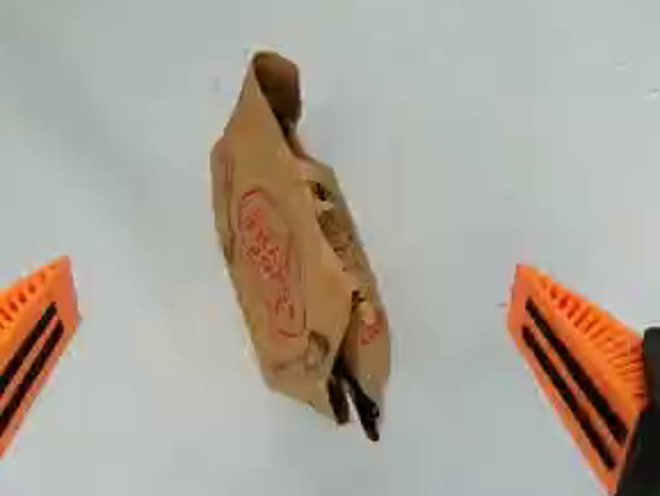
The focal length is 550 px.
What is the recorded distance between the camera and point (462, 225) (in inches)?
33.34

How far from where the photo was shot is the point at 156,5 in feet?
2.844

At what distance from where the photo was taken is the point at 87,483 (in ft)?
2.634

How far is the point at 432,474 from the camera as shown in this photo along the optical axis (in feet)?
2.676

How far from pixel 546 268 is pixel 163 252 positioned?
57.6 cm

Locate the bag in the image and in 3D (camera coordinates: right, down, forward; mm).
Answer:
[284,250], at (-50, 1, 597)

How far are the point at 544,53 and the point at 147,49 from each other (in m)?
0.658

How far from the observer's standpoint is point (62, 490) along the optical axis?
802mm

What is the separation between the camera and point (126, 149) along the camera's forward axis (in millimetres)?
844

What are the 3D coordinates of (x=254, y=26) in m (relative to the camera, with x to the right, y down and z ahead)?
(-0.127, -0.371, 0.866)

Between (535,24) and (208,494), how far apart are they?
34.40 inches

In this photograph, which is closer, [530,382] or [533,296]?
[533,296]

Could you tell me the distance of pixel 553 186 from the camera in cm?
85.6

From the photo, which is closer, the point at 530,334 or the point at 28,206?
the point at 530,334

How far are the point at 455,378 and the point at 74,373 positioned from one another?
550 millimetres

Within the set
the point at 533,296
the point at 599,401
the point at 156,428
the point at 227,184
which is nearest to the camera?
the point at 599,401

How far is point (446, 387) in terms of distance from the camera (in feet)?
2.711

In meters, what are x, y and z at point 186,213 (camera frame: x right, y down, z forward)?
(-0.224, -0.054, 0.837)
